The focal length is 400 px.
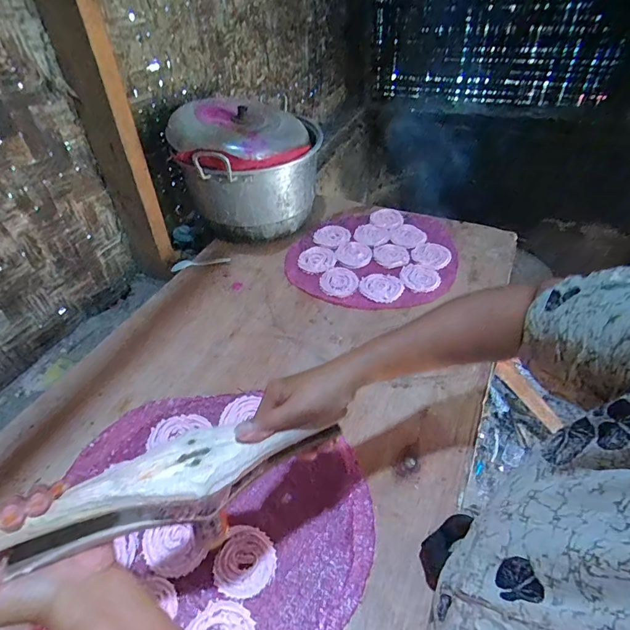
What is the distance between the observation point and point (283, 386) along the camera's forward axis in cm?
38.3

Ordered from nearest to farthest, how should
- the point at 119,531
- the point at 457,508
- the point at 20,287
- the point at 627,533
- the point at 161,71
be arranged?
the point at 627,533 → the point at 119,531 → the point at 457,508 → the point at 20,287 → the point at 161,71

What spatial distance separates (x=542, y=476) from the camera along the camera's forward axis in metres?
0.313

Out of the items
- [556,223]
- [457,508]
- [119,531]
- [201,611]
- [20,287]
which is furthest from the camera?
[556,223]

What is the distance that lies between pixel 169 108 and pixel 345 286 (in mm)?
581

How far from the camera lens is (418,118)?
1692 mm

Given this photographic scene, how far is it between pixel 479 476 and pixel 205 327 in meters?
1.195

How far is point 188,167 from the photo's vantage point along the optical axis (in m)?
0.762

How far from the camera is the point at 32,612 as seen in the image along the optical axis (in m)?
0.289

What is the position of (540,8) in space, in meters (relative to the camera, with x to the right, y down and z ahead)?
(0.804, -1.093, 1.418)

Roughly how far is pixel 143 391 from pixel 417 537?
1.504 feet

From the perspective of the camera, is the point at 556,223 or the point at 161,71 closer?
the point at 161,71

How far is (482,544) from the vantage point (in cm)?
30.9

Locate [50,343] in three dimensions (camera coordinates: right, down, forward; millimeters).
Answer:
(-545, 59, 818)

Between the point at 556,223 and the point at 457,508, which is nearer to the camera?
the point at 457,508

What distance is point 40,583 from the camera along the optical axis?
0.298 m

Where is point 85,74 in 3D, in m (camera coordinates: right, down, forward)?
(-0.386, -0.404, 0.668)

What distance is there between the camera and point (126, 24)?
2.430 feet

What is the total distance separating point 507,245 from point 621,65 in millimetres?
1168

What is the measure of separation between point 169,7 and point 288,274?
0.594m

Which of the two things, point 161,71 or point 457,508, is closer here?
point 457,508

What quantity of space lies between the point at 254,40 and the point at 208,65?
0.200 meters

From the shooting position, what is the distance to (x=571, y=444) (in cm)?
30.1
